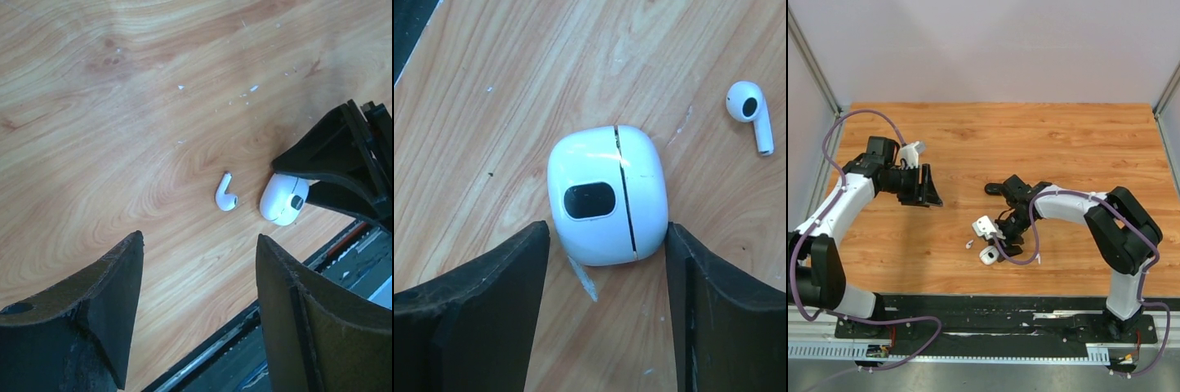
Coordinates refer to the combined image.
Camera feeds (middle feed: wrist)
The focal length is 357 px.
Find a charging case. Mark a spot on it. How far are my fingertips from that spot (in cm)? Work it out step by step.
Where the fingertips would meet: at (602, 234), depth ≈ 14.9 cm
Charging case: at (604, 193), depth ≈ 13.0 cm
Forward = object depth − fingertip depth = 13.0 − 14.9 = -1.9 cm
Right of the fingertips ≈ 0.2 cm
Down from the fingertips ≈ -1.7 cm
Straight-line distance = √(forward² + right² + down²) = √((-1.9)² + 0.2² + (-1.7)²) = 2.6 cm
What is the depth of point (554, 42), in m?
0.152
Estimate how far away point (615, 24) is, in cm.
15.1
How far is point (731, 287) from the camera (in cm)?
7.9
